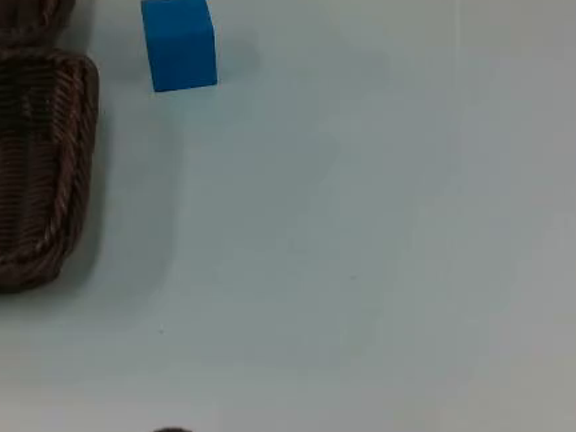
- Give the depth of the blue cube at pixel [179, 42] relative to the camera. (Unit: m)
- 0.588 metres
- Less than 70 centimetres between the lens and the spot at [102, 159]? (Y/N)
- Y
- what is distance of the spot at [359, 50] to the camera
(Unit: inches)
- 25.8 inches
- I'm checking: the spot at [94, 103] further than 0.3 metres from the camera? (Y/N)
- Y
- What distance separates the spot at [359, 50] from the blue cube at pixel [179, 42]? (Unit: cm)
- 15.0 centimetres
